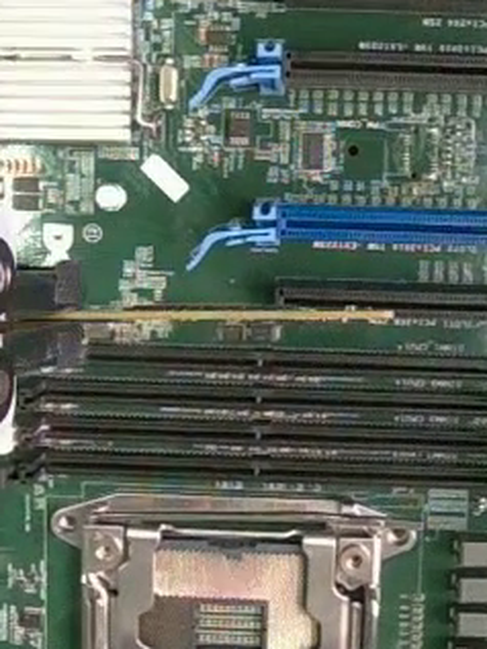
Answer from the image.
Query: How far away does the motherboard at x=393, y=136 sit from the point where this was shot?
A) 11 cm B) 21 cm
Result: B) 21 cm
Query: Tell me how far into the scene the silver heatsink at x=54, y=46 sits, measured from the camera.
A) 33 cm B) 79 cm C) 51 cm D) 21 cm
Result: D) 21 cm
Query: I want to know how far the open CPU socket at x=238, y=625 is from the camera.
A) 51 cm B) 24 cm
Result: B) 24 cm
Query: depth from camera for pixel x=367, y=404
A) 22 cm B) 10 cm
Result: A) 22 cm
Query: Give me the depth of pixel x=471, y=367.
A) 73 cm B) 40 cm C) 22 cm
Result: C) 22 cm
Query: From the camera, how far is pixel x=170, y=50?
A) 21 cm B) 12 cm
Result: A) 21 cm
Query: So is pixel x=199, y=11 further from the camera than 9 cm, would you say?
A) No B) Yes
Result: B) Yes
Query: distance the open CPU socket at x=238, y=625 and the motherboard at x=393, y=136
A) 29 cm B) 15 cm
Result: B) 15 cm
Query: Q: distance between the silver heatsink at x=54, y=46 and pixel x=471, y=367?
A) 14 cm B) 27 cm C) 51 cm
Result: A) 14 cm
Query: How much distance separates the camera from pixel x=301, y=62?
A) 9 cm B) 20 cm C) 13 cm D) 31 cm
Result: B) 20 cm
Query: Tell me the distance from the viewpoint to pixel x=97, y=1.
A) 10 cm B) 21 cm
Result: B) 21 cm
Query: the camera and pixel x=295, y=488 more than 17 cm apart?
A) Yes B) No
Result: A) Yes
